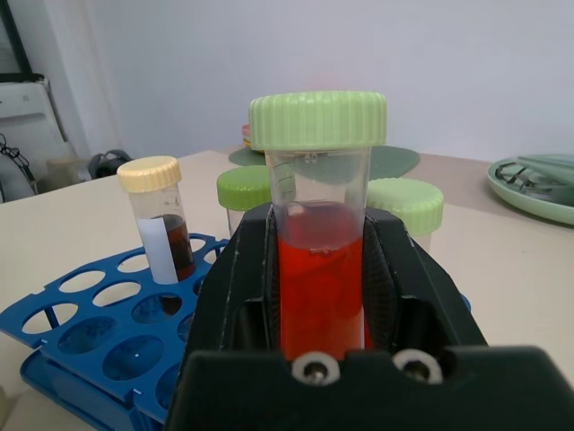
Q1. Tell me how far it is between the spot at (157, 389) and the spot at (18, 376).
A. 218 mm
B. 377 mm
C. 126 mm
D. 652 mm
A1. C

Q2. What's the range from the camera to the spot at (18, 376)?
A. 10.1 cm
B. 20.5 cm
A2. B

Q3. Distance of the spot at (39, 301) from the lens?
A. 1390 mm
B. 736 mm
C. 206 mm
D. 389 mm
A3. C

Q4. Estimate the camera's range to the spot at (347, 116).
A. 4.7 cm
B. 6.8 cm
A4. B

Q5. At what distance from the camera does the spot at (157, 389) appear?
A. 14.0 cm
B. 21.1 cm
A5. A

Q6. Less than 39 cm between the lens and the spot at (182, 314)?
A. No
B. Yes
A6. B

